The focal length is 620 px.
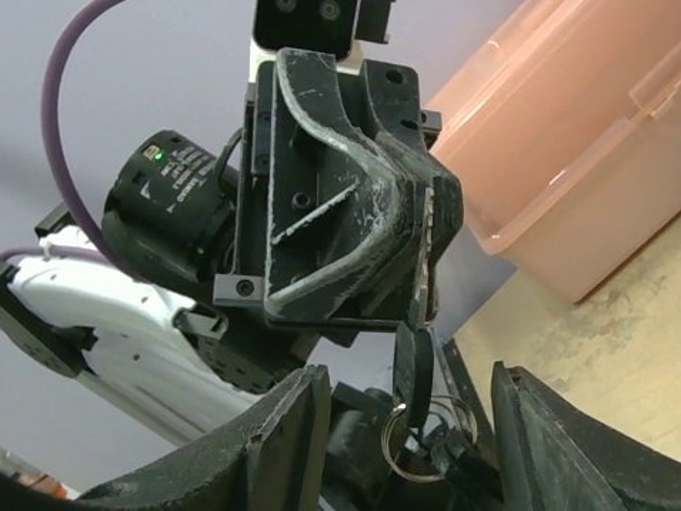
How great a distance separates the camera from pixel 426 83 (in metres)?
0.706

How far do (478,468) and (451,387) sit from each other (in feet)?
0.519

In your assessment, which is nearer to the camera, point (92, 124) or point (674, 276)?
point (674, 276)

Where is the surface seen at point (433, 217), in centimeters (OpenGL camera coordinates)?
(2.1, 0.9, -14.0)

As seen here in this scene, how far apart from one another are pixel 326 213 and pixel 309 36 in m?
0.113

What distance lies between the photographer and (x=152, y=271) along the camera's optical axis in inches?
12.60

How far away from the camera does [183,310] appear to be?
379mm

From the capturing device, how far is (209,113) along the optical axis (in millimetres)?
717

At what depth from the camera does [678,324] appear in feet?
1.496

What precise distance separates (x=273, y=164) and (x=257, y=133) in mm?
17

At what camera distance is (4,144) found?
2.377 feet

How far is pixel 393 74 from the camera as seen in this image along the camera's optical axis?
239 millimetres

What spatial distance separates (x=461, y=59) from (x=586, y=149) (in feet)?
0.797

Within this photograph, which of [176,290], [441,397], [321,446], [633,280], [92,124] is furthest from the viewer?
[92,124]

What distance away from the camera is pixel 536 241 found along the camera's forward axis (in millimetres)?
539

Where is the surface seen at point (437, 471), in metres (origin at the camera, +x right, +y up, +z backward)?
(0.083, -0.184, -0.523)

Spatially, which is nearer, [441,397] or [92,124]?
[441,397]

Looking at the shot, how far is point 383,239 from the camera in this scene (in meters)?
0.146

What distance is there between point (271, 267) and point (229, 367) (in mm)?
178

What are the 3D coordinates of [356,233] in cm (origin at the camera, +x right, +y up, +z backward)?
(0.5, 0.6, -16.8)

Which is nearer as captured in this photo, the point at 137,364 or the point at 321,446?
the point at 321,446

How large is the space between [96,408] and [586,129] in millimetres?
812

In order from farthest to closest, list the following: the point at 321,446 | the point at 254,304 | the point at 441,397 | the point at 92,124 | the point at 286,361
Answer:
the point at 92,124
the point at 441,397
the point at 286,361
the point at 254,304
the point at 321,446
